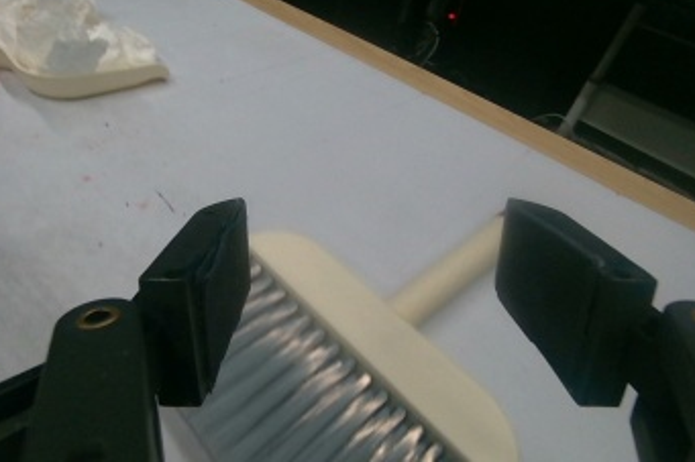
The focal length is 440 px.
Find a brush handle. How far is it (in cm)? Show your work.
Pixel: (467, 263)
Endpoints: (443, 257), (465, 286)
Size in the image = sqrt((465 - 443)^2 + (286 - 257)^2) = 36 px
Actual size ≈ 2.3 cm
Depth = focal length * actual size / size in the image = 440 * 2.3 / 36 = 28.1 cm
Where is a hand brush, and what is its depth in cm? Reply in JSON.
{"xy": [339, 389], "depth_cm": 20.1}
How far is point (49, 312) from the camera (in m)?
0.205
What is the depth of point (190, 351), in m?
0.070
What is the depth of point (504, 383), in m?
0.219
